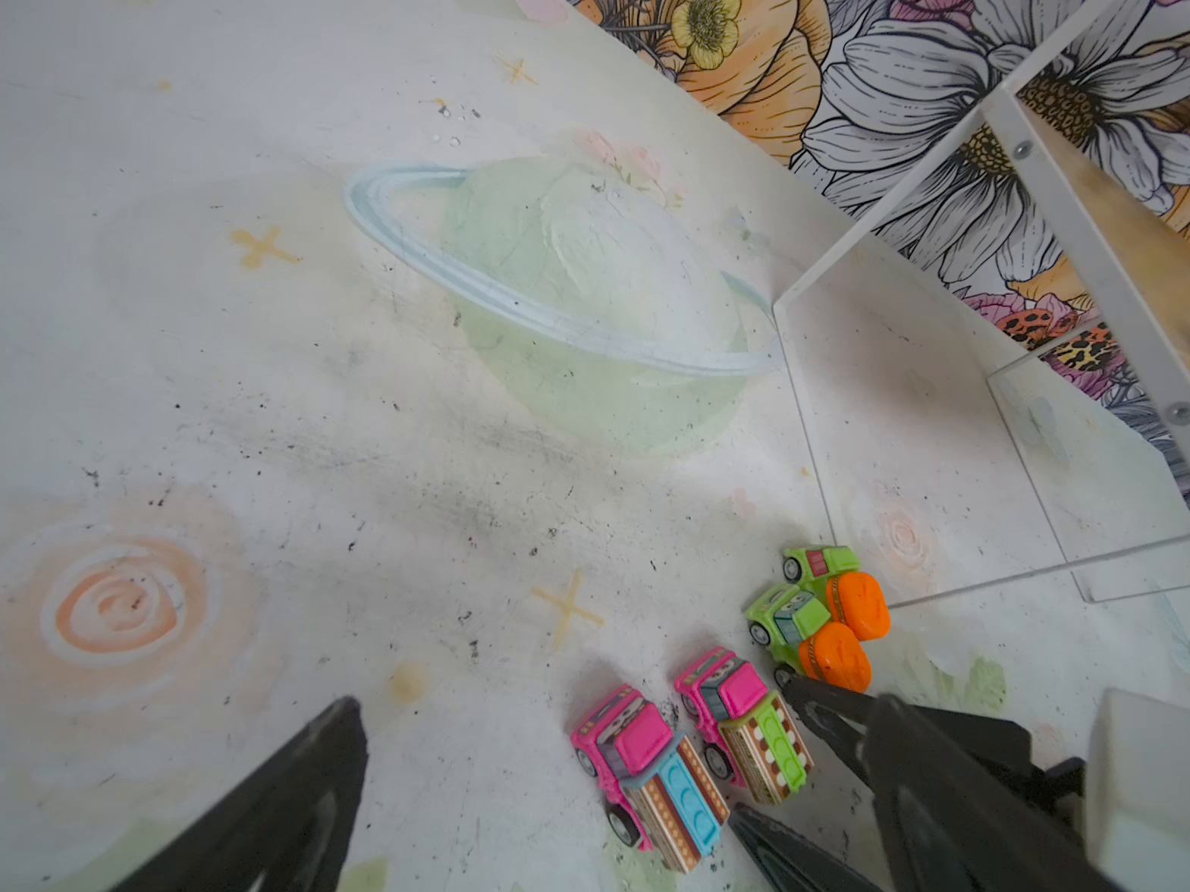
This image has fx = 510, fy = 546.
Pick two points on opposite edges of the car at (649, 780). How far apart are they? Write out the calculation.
Real span ≈ 3.8 cm
Edges: (606, 806), (697, 753)
Span in pixels = sqrt((697 - 606)^2 + (806 - 753)^2) = 105 px
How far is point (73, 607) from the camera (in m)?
0.14
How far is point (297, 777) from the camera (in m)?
0.08
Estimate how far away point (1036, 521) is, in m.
0.43
